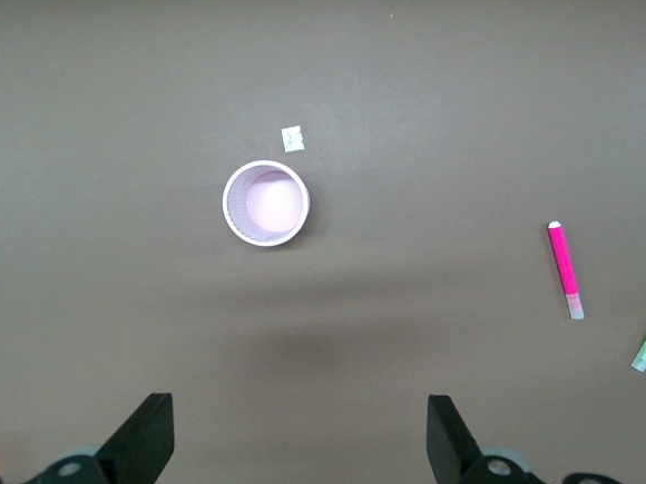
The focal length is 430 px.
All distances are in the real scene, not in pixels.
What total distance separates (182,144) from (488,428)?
1.815 feet

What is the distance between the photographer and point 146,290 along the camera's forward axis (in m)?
0.564

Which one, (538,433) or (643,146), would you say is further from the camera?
(538,433)

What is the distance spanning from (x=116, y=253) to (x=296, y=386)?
0.964ft

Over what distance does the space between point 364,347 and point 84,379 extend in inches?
14.97

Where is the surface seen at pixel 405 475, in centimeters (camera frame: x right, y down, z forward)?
(11.6, 32.7, 59.8)

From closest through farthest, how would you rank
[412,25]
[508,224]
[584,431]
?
[412,25], [508,224], [584,431]

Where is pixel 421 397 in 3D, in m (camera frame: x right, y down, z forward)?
(0.133, 0.211, 0.580)

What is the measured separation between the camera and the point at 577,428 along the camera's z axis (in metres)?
0.584

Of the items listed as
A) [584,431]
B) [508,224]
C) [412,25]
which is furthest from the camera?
[584,431]

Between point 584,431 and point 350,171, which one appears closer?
point 350,171

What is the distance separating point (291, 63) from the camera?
1.709ft

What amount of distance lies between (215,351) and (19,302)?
264mm

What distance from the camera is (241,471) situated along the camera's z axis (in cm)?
59.8

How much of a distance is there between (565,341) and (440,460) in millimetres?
526

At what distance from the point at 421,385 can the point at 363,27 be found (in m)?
0.463

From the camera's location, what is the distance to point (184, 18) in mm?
514

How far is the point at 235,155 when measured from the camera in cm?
53.8

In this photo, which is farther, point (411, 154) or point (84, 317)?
point (84, 317)

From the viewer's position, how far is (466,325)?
565 millimetres

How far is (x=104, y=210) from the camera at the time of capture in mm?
549

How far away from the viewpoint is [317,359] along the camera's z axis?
575 mm

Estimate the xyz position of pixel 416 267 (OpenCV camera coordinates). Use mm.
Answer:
(120, 33, 555)
